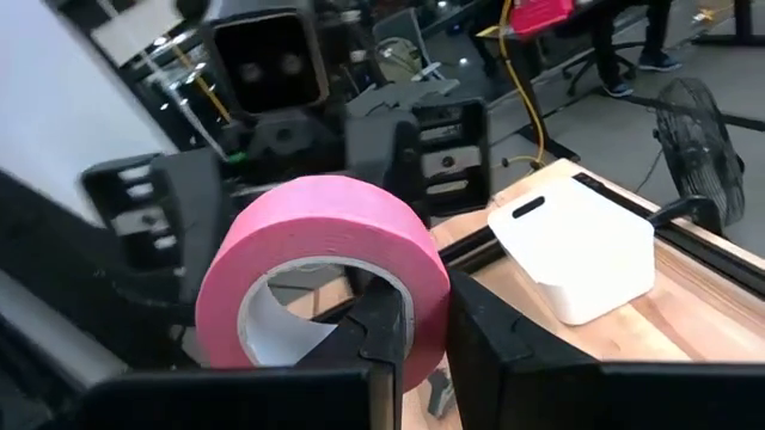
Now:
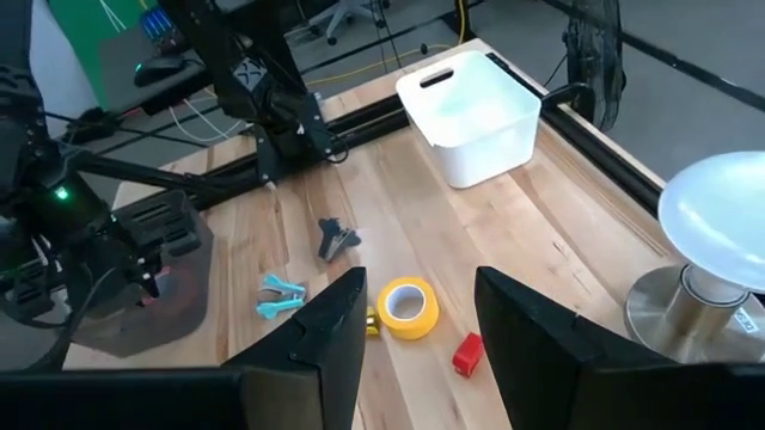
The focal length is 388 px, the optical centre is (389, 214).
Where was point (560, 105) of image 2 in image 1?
[675, 221]
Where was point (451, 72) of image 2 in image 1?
[541, 198]
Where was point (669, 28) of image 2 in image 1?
out of view
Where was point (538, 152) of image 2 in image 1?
[661, 277]
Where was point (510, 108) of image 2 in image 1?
[618, 235]
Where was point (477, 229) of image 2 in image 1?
hidden
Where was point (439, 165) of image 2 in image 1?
[547, 300]
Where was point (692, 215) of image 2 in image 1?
out of view
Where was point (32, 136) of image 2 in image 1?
moved
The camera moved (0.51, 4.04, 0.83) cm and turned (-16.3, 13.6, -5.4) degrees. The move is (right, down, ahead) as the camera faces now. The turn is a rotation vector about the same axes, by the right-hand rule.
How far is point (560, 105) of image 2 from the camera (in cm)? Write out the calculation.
Same point in image 1: (675, 221)
Lens distortion: small
Without the rotation = (675, 221) rotated by (16.3, -13.6, 5.4) degrees = (560, 135)
Shift in y = 135 - 105 = 30 px
Pixels from centre = 135 - 214 = -79 px
Depth = (focal length · move down - pixels from centre · move ahead) / shift = (388 · 4.04 - (-79) · 0.83) / 30 = (1567.52 - (-65.57)) / 30 = 1633.09 / 30 = 54.4 cm
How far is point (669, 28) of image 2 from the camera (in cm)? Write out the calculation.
Same point in image 1: out of view, so can't triangulate
Estimated depth ≈ 200.5 cm
